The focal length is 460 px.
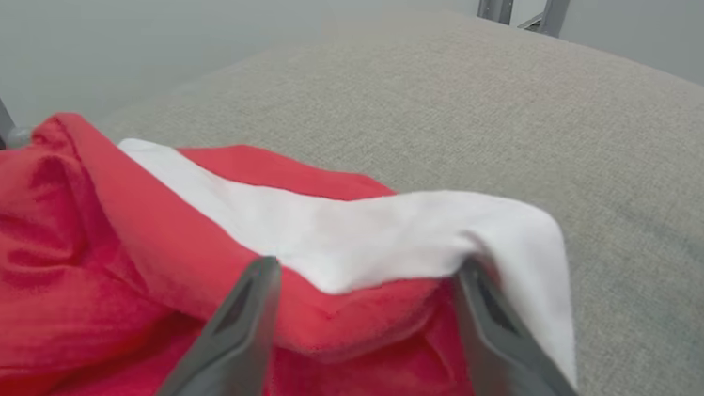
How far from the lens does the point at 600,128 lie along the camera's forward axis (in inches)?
11.70

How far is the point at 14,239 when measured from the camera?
0.496 feet

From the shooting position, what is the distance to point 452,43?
0.402 metres

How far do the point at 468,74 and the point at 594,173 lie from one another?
0.429 ft

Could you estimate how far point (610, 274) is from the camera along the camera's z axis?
207mm

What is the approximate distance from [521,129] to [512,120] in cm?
1.1

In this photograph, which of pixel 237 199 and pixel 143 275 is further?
pixel 237 199

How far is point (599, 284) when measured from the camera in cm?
20.3

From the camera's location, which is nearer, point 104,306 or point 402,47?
point 104,306

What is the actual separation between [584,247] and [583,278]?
0.021m

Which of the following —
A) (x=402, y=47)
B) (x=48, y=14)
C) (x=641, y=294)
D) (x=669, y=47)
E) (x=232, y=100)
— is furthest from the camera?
(x=669, y=47)

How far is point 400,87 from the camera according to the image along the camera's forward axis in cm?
33.4

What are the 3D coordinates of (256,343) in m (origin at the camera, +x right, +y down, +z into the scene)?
(-0.017, 0.026, 0.079)

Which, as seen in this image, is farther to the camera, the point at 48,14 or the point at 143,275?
the point at 48,14

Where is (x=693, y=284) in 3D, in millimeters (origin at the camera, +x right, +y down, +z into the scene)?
(162, 41, 203)

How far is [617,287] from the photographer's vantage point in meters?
0.202

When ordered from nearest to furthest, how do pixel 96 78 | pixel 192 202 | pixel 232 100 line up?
pixel 192 202
pixel 232 100
pixel 96 78

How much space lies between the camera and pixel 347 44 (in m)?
0.396

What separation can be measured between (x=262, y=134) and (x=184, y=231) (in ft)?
0.519

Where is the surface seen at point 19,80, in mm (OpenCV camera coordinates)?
(-371, -131, 535)

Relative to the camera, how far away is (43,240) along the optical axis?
0.154 meters

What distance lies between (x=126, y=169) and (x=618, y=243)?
0.220 metres
